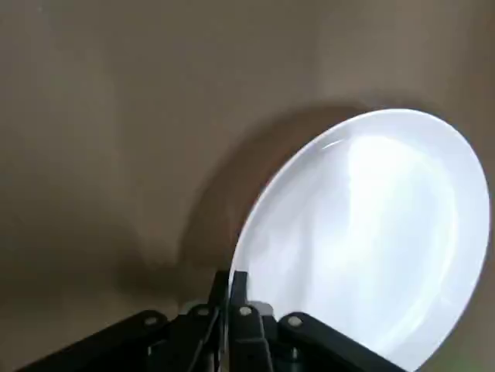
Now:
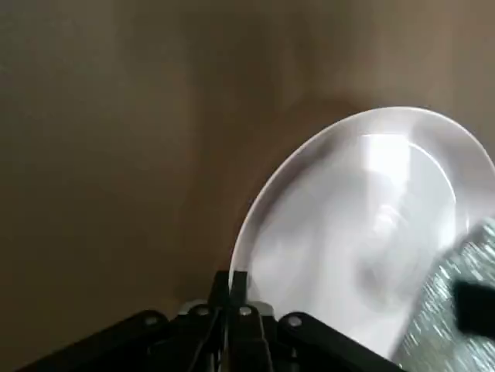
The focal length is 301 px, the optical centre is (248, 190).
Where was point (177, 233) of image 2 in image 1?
[164, 227]
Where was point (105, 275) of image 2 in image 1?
[83, 272]
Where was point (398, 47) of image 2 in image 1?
[391, 44]
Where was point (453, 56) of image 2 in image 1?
[439, 56]
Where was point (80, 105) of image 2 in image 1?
[58, 82]
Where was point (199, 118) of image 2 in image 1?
[191, 104]
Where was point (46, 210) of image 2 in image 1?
[14, 201]
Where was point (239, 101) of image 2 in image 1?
[234, 88]
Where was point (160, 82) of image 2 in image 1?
[151, 62]
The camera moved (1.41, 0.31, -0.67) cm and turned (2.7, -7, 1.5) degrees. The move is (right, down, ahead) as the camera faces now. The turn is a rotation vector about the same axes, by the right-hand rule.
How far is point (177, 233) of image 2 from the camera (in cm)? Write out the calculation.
Same point in image 1: (164, 227)
Lens distortion: small
Without the rotation = (164, 227) rotated by (-2.7, 7, -1.5) degrees = (203, 242)
Disparity in x = 203 - 177 = 26 px
Pixels from centre = 203 - 248 = -45 px
Depth = (focal length * move right - pixels from centre * move ahead) / disparity = (301 * 1.41 - (-45) * (-0.67)) / 26 = (424.41 - 30.15) / 26 = 394.26 / 26 = 15.2 cm
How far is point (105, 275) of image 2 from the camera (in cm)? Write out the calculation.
Same point in image 1: (83, 272)
Lens distortion: small
Without the rotation = (83, 272) rotated by (-2.7, 7, -1.5) degrees = (128, 286)
Disparity in x = 128 - 105 = 23 px
Pixels from centre = 128 - 248 = -120 px
Depth = (focal length * move right - pixels from centre * move ahead) / disparity = (301 * 1.41 - (-120) * (-0.67)) / 23 = (424.41 - 80.4) / 23 = 344.01 / 23 = 15.0 cm
